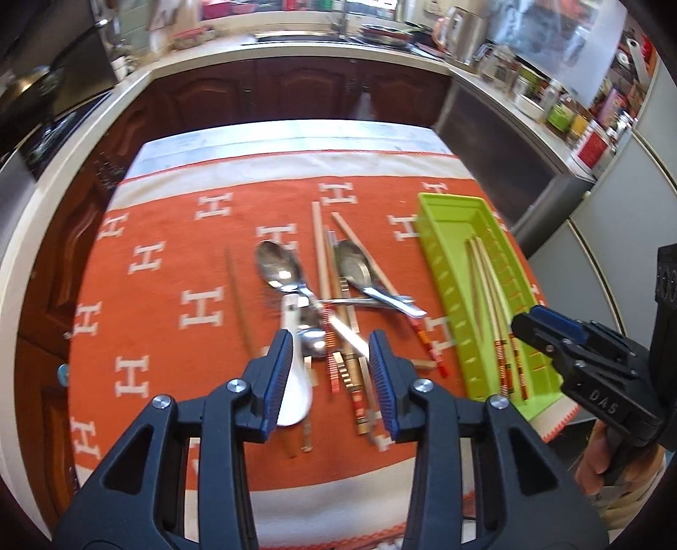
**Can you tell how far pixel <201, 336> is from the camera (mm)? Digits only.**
233

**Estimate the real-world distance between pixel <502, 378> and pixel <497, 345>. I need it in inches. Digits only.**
1.6

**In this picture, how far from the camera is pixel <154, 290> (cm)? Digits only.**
25.0

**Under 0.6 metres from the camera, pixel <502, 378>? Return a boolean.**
true

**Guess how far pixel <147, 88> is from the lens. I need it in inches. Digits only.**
20.0

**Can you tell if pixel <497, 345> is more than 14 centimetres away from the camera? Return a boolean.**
true

